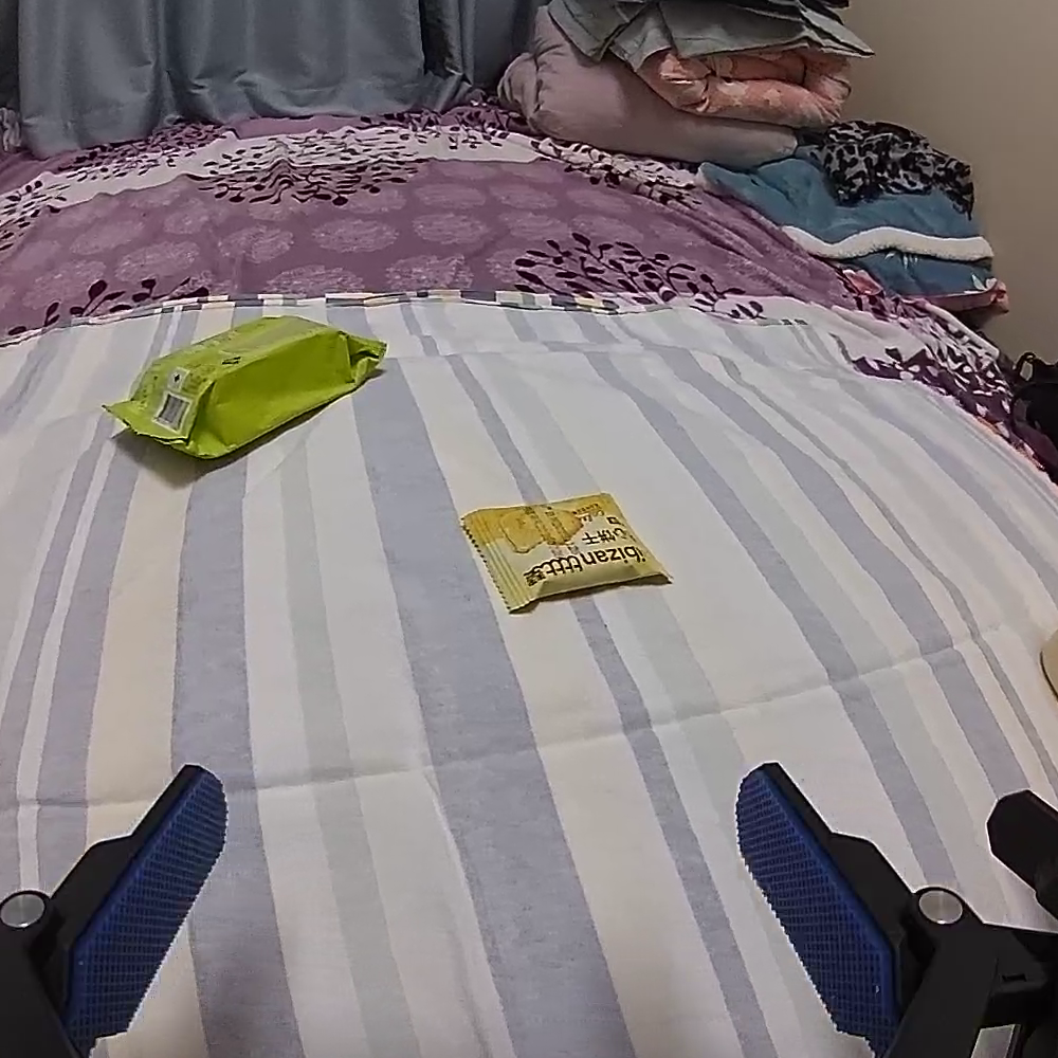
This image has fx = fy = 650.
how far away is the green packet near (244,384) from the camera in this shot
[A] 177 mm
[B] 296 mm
B

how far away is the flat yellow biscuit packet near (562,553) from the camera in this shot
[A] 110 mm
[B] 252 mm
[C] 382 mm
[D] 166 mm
B

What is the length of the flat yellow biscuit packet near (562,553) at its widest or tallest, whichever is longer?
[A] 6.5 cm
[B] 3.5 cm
A

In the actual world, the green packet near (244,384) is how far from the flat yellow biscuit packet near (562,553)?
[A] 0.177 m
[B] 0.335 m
A

